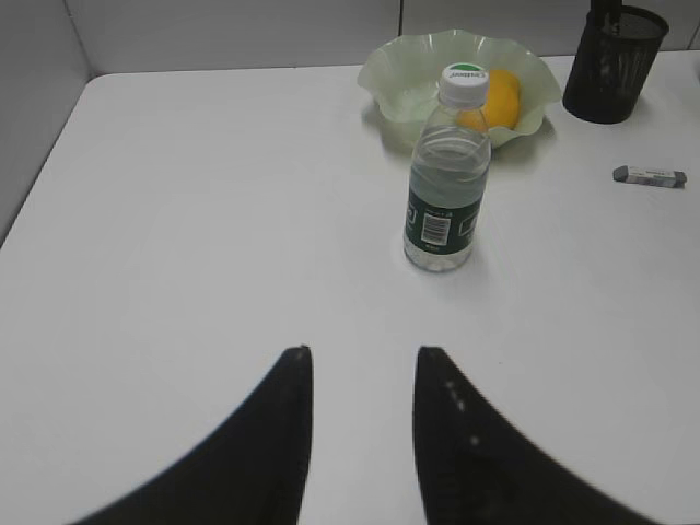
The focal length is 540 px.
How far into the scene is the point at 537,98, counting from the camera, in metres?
Approx. 0.578 m.
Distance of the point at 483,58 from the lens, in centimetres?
Approx. 64.5 cm.
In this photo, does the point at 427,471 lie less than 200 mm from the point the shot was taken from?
Yes.
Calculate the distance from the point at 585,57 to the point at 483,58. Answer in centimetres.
Approx. 11.3 cm.
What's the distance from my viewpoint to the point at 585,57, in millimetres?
Approx. 586 mm.
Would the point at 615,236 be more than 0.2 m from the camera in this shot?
Yes.
